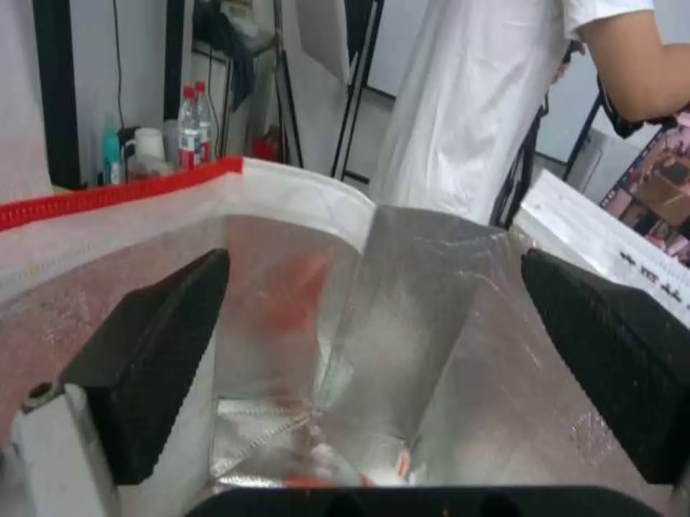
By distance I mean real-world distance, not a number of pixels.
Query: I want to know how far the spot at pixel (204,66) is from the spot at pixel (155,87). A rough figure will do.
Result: 41 cm.
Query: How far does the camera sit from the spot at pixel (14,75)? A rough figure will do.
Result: 67 cm.
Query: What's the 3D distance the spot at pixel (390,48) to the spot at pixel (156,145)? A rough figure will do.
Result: 161 cm.
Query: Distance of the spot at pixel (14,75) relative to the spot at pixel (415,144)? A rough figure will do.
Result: 80 cm.
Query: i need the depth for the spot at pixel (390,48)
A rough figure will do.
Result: 221 cm.
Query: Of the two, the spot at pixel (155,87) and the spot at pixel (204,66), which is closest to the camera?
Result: The spot at pixel (155,87).
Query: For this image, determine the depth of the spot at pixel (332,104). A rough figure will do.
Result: 261 cm.
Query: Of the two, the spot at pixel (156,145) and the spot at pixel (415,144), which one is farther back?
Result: The spot at pixel (156,145).
